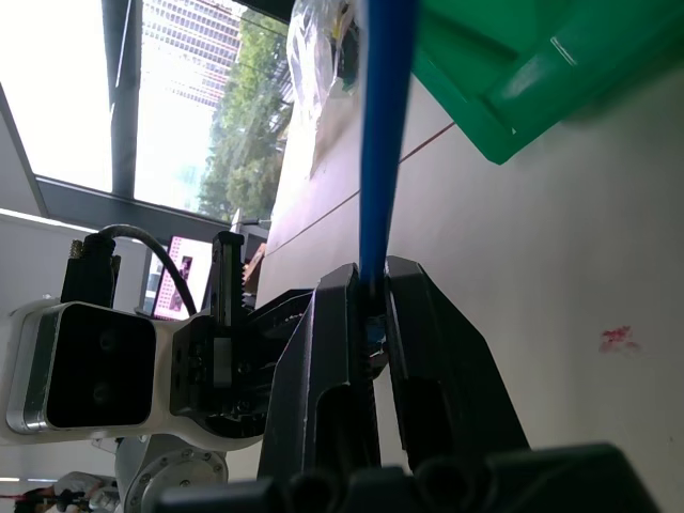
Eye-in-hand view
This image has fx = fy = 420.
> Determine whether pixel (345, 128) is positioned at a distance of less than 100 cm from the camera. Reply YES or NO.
YES
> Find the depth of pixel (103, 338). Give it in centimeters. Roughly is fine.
15 cm
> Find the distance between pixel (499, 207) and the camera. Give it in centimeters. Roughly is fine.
20 cm
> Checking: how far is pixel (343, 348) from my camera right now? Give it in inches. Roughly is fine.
3 in
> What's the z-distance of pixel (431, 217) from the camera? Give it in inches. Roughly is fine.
10 in
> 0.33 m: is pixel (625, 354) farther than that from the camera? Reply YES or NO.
NO
